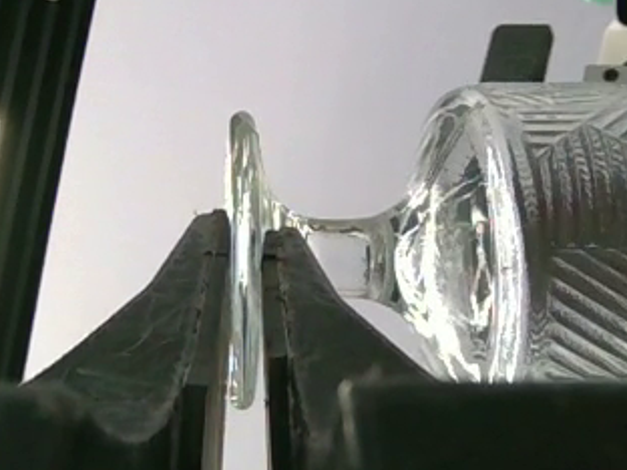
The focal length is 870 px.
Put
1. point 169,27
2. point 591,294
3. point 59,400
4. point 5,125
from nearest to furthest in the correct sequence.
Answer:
point 59,400, point 591,294, point 169,27, point 5,125

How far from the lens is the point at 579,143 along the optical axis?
160 mm

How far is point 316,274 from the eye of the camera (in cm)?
11.5

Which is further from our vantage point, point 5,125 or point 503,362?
point 5,125

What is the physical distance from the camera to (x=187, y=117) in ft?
3.036

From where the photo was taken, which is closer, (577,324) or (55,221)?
(577,324)

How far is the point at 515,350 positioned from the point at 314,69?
2.504 ft

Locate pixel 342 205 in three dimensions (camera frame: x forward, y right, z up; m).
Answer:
(0.889, 0.028, 0.031)

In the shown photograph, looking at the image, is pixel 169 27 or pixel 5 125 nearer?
pixel 169 27

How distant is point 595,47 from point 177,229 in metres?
0.461

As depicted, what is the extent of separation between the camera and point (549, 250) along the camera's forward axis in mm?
153

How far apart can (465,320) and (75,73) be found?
2.693m

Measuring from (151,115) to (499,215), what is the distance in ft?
2.688

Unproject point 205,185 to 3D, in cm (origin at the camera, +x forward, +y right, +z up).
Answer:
(92.2, -11.6, 5.3)

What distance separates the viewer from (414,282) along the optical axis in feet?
0.540

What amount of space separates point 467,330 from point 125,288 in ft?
2.690

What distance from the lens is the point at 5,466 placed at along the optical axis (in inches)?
1.29

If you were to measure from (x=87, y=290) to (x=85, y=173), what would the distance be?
128mm

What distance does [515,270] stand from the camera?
6.01 inches

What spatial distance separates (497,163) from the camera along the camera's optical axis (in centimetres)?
15.6

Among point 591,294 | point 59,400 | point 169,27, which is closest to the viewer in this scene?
point 59,400

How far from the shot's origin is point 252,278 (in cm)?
11.6

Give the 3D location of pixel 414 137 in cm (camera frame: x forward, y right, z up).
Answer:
(87.1, 10.0, 9.9)
